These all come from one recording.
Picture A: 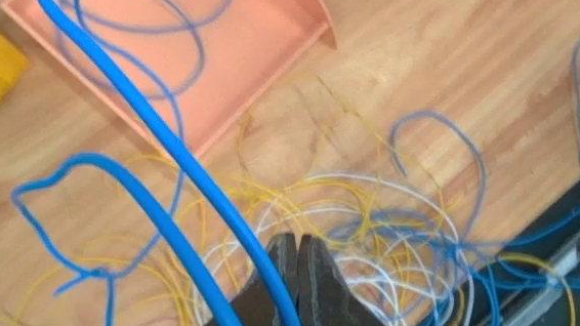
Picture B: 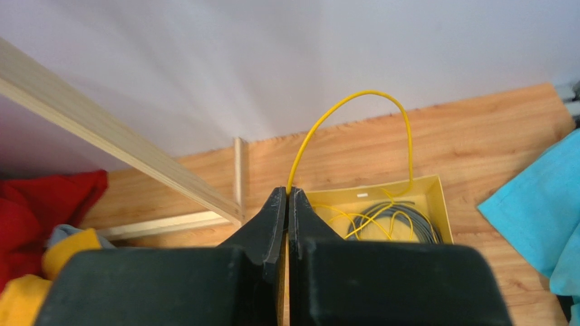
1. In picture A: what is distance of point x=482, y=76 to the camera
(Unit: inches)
approx. 22.1 inches
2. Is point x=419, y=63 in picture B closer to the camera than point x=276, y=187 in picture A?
yes
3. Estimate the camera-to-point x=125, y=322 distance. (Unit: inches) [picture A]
approx. 19.5 inches
